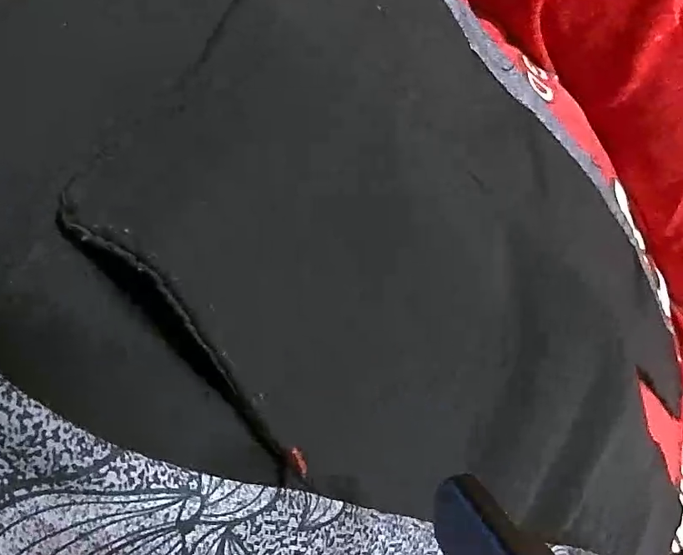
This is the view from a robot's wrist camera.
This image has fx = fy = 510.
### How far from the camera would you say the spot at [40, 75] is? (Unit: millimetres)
From the viewpoint of this photo, the spot at [40, 75] is 91 mm away.

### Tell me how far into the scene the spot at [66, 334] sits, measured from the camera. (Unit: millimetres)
In this image, the depth of the spot at [66, 334] is roughly 91 mm.

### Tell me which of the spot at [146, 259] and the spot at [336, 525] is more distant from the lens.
From the camera's viewpoint, the farther of the spot at [146, 259] and the spot at [336, 525] is the spot at [336, 525].

